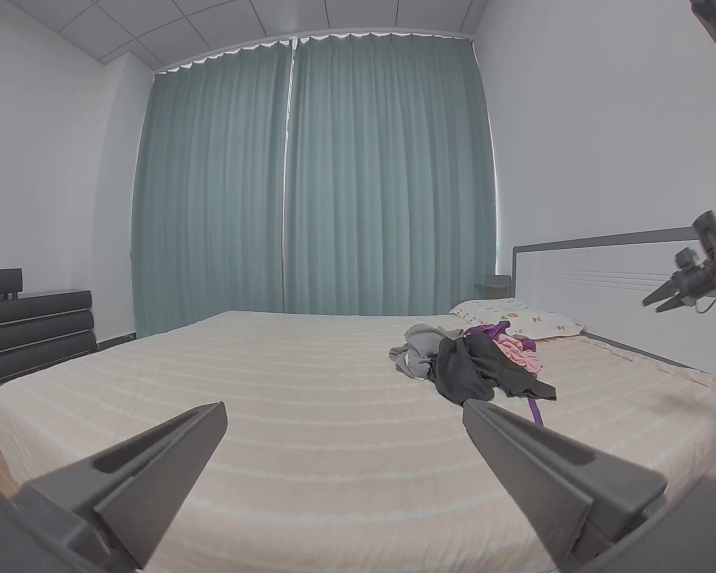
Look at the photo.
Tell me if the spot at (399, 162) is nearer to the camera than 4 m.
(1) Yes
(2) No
1
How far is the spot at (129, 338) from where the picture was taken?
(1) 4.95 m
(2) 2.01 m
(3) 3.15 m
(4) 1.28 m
2
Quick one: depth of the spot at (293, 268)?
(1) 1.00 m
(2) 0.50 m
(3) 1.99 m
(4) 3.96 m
3
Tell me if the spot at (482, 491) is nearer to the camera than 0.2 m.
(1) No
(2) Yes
1
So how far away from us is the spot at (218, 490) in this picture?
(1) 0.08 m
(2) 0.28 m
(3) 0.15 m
2
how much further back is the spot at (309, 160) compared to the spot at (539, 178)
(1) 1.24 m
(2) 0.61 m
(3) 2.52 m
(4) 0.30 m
2
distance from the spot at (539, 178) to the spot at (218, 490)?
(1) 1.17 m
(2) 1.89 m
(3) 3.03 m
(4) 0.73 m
2
